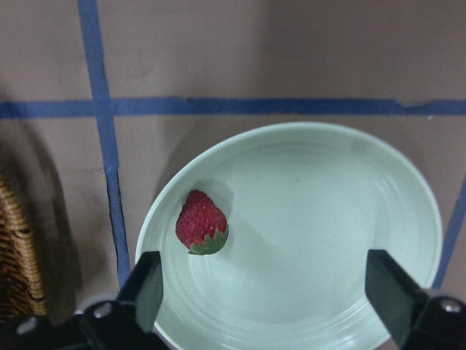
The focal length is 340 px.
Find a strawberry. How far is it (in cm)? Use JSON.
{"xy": [201, 230], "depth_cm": 19.6}
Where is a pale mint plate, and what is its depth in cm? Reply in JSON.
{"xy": [311, 195], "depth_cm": 21.9}
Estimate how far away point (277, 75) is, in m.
0.19
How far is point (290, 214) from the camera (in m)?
0.22
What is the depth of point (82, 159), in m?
0.21
